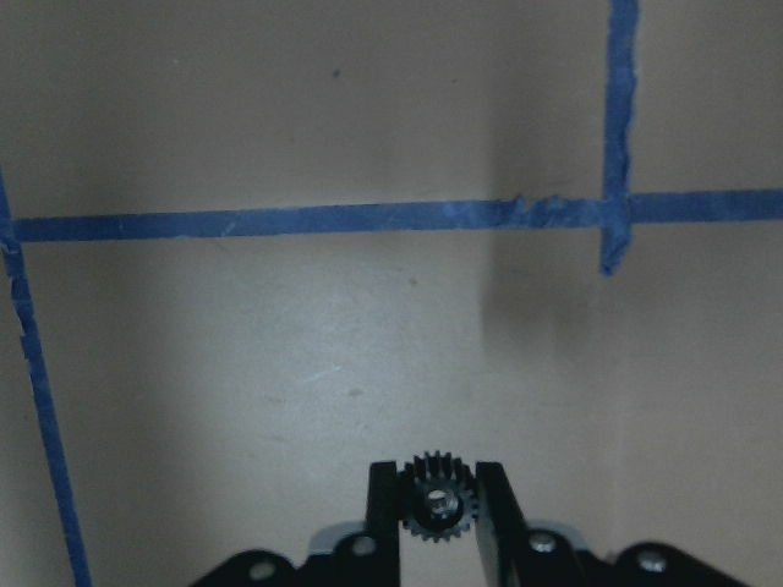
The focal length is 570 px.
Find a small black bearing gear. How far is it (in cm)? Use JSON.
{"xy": [438, 502], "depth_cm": 15.4}
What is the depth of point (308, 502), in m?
0.244
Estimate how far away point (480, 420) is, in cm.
22.0
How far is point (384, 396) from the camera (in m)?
0.225
